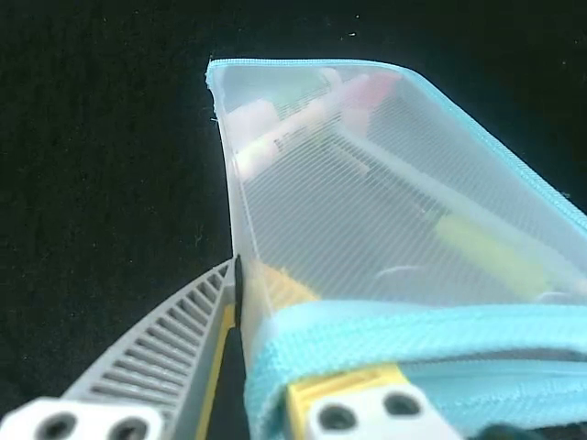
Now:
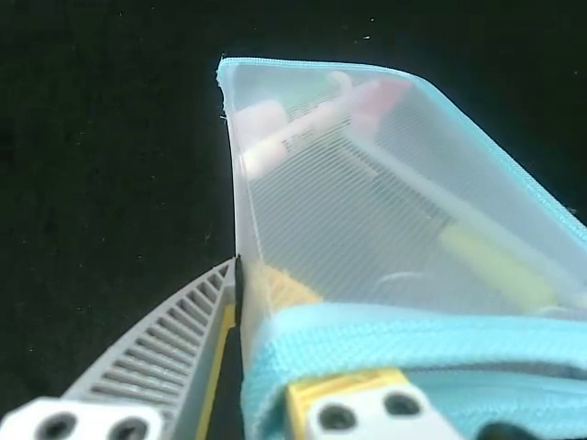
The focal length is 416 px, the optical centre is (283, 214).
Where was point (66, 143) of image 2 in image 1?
[54, 148]
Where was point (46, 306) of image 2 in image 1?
[38, 313]
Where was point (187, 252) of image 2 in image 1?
[179, 254]
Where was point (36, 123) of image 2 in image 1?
[23, 129]
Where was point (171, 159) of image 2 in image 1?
[160, 162]
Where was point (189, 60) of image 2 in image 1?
[175, 62]
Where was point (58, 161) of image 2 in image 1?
[46, 167]
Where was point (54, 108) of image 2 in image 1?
[41, 114]
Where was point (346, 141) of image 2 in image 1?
[334, 138]
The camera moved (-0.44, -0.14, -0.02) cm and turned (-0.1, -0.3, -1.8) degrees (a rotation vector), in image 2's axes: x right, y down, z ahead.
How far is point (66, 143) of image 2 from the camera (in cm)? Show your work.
Same point in image 1: (54, 148)
Lens distortion: small
Without the rotation = (54, 148) rotated by (0.1, 0.3, 1.8) degrees = (59, 140)
Parallax in x = 59 − 66 = -7 px, too small to triangulate
Depth ≈ 25.3 cm
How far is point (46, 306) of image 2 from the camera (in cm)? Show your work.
Same point in image 1: (38, 313)
Lens distortion: small
Without the rotation = (38, 313) rotated by (0.1, 0.3, 1.8) degrees = (38, 304)
Parallax in x = 38 − 46 = -8 px, too small to triangulate
Depth ≈ 24.5 cm
